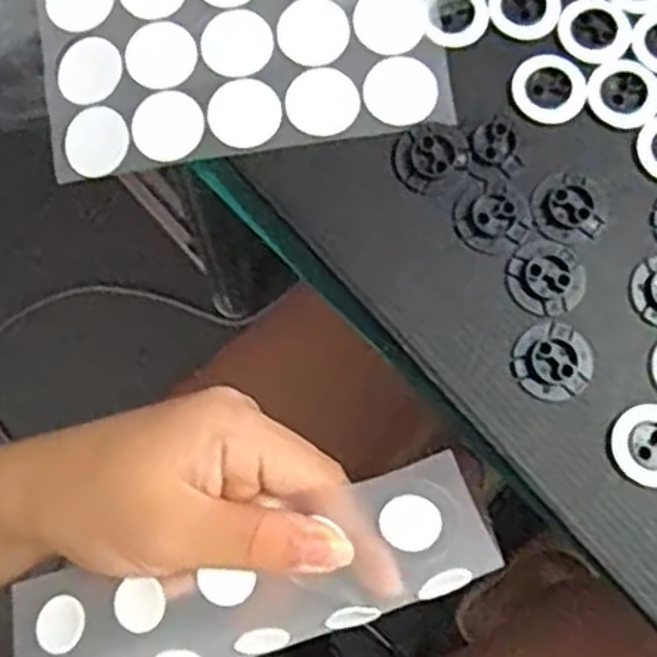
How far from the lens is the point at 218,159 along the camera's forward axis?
331 millimetres

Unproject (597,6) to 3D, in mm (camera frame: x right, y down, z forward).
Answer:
(106, -128, 342)

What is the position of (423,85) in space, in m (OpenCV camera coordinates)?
(0.037, -0.095, 0.334)

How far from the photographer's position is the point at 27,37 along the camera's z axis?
348 mm

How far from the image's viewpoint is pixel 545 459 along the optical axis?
31.2 centimetres

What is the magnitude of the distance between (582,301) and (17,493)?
208 millimetres

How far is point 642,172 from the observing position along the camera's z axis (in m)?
0.331

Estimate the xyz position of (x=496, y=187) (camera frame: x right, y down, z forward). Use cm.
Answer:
(6.3, -5.3, 32.6)

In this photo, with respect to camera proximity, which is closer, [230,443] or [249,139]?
[230,443]

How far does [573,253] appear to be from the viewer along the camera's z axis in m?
0.324

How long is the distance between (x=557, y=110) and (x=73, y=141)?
191mm

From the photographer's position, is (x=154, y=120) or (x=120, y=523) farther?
(x=154, y=120)

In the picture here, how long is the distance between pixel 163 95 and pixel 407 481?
179 mm

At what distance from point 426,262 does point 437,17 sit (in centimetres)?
9.8

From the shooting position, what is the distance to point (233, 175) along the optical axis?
33.2cm

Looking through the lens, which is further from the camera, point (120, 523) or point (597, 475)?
point (597, 475)

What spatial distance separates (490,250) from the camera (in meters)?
0.324

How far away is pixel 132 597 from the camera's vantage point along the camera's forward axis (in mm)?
279

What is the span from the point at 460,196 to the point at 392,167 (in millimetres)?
28

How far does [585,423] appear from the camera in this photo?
0.313 meters

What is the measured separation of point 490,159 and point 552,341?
72mm
